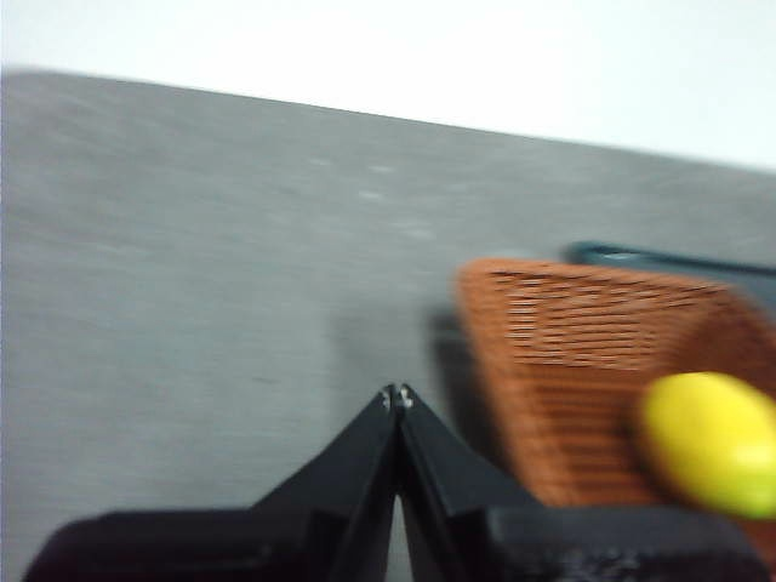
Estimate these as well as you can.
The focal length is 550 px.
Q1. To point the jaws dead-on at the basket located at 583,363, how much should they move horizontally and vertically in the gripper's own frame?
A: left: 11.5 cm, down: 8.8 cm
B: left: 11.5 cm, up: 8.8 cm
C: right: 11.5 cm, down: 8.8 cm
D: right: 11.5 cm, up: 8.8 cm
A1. C

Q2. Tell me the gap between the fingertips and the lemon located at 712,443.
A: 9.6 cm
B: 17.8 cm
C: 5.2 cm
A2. B

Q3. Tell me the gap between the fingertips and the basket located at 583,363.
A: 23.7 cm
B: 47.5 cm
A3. A

